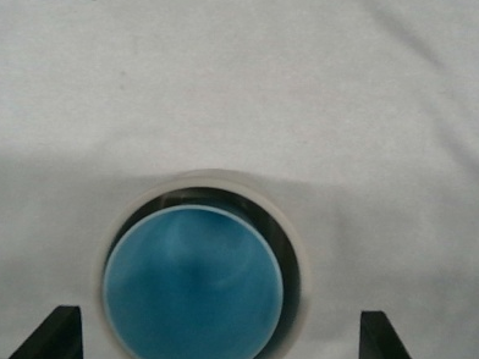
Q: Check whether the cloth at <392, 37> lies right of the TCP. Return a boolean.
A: true
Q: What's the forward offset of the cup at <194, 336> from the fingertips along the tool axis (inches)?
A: Close to 1.6 in.
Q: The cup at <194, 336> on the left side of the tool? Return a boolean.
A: true
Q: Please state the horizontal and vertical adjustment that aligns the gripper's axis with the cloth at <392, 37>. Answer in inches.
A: It's 3.7 in right and 4.7 in up in the gripper's frame.
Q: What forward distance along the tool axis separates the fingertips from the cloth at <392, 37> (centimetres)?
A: About 12.5 cm along the axis.
